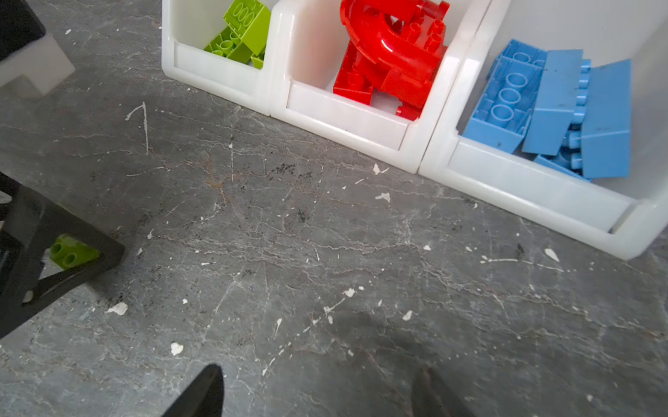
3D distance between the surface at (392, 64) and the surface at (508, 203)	11 cm.
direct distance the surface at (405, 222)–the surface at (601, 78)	14 cm.
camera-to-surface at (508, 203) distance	18 cm.
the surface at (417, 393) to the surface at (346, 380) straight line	8 cm.
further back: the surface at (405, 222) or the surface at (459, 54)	The surface at (405, 222).
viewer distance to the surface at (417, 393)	9 cm.
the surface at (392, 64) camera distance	19 cm.
